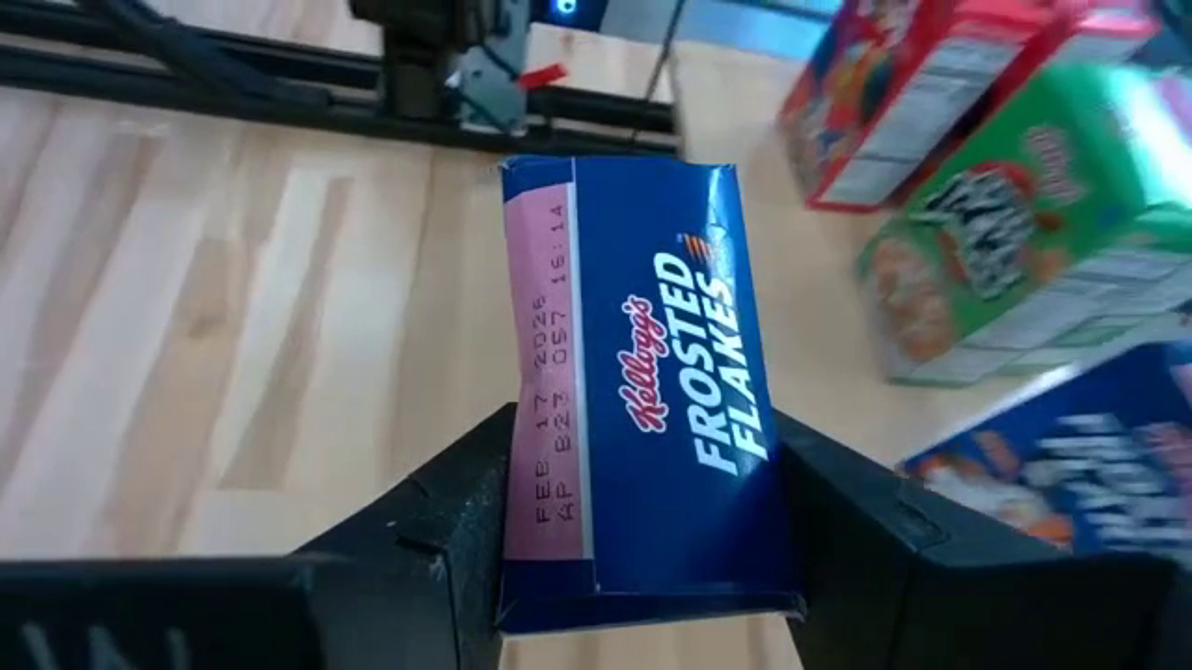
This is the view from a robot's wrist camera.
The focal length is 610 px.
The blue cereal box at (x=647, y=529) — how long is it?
about 67mm
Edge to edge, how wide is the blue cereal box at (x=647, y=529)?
about 37mm
